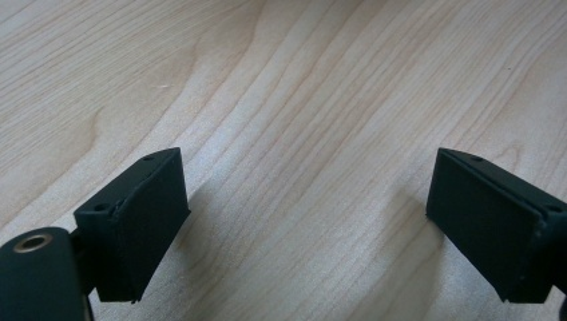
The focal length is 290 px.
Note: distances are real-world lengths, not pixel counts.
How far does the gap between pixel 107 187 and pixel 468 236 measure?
8.9 centimetres

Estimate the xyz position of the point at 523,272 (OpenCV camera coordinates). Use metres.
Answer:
(0.048, 0.022, 0.057)

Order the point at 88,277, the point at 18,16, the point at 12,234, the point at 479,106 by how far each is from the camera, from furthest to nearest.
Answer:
the point at 18,16, the point at 479,106, the point at 12,234, the point at 88,277

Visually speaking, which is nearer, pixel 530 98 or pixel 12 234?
pixel 12 234

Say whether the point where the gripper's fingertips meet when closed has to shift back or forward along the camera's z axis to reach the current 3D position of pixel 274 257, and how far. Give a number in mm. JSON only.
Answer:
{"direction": "back", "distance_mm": 20}

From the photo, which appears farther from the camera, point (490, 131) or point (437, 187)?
point (490, 131)

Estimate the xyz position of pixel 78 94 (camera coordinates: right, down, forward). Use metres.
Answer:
(-0.086, -0.028, 0.121)

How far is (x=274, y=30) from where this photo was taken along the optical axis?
137 mm

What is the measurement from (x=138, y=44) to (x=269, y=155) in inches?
3.30

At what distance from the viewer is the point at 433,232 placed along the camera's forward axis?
0.097 meters

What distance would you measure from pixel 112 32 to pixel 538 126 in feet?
0.622

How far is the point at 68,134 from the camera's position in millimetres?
113

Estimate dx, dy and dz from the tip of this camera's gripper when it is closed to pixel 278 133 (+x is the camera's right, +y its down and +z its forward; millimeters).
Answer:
(-11, -18, 0)

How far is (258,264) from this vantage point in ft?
0.306

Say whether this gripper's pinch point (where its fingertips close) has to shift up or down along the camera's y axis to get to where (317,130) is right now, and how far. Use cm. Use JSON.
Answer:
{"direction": "up", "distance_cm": 1.9}

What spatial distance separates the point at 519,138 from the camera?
0.112 metres

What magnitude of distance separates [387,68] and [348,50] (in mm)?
19

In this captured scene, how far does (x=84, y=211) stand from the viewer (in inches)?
2.37

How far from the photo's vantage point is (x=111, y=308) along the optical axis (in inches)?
3.18

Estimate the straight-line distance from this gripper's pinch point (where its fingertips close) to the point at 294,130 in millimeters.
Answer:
20

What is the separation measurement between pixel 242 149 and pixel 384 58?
0.076m

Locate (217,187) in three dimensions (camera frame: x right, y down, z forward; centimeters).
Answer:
(-2.4, 1.0, 10.4)

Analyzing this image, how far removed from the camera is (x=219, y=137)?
0.113m

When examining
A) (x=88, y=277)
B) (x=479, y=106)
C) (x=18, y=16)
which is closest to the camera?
(x=88, y=277)

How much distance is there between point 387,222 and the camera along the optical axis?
9.9cm
